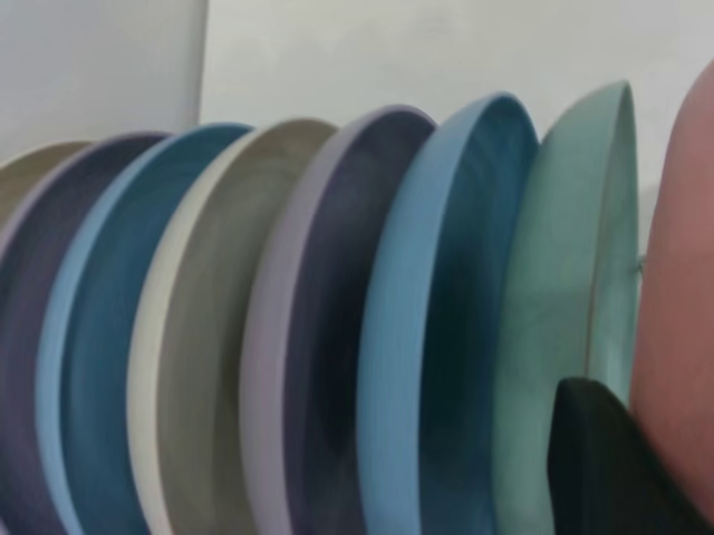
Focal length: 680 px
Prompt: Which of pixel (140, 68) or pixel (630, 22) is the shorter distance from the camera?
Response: pixel (630, 22)

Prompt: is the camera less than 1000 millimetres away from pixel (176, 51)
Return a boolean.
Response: true

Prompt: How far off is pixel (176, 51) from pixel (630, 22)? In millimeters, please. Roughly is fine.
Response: 317 millimetres

